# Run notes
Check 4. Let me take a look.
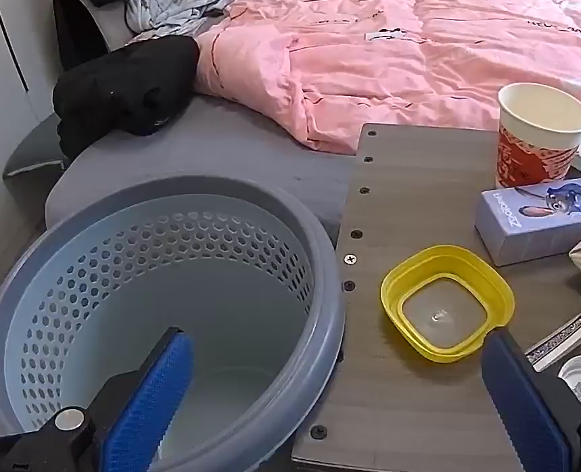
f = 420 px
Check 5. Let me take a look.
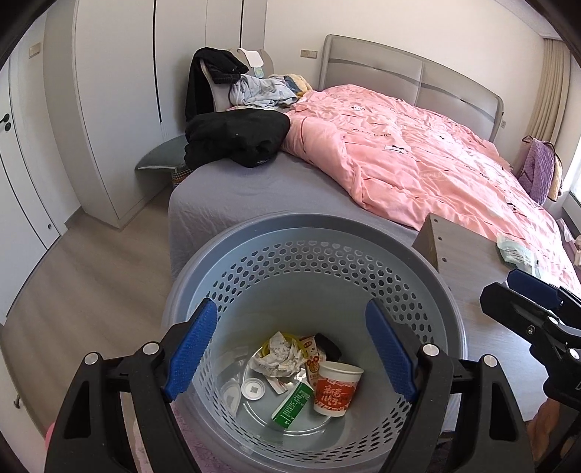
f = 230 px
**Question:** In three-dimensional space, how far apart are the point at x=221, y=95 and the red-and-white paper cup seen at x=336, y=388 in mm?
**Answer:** Approximately 1563 mm.

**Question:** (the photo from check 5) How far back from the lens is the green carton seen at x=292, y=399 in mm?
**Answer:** About 277 mm from the camera.

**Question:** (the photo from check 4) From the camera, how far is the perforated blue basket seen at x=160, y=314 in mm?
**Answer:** Looks like 416 mm.

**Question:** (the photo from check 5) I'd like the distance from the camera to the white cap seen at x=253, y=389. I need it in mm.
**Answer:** 319 mm.

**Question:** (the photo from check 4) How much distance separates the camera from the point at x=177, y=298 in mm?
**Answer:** Roughly 415 mm.

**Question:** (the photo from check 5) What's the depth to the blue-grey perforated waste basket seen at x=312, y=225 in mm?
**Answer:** Around 262 mm.

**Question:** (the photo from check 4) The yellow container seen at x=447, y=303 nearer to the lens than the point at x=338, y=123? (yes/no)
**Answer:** Yes.

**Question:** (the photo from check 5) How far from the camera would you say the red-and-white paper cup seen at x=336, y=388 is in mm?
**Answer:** It's roughly 272 mm from the lens.

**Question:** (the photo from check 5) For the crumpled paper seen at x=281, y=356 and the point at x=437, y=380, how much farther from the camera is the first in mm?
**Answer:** It's 279 mm deeper.

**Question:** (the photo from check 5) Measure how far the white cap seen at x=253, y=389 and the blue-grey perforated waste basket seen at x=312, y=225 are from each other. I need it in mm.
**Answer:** It's about 289 mm.

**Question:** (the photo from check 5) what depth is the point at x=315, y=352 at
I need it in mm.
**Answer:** 351 mm, roughly.

